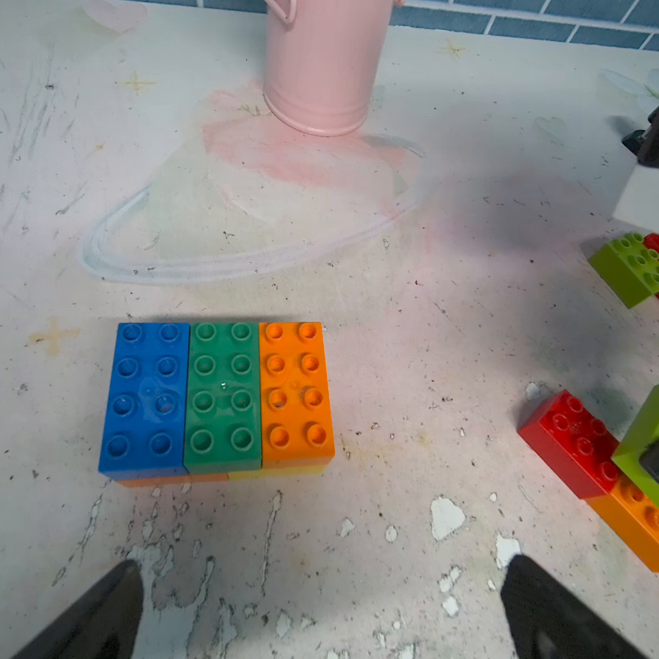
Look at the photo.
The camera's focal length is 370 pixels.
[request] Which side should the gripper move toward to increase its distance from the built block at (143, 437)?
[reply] right
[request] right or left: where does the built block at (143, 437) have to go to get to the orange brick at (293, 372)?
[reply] right
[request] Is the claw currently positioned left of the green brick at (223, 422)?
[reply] nope
